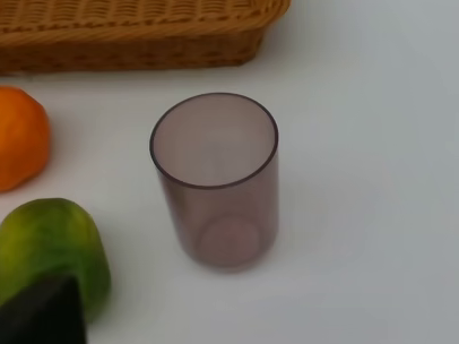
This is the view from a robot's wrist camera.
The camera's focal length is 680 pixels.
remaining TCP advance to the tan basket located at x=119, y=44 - 39 cm
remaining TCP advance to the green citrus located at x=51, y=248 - 22 cm
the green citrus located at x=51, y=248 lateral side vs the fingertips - left
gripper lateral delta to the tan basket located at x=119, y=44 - left 14 cm
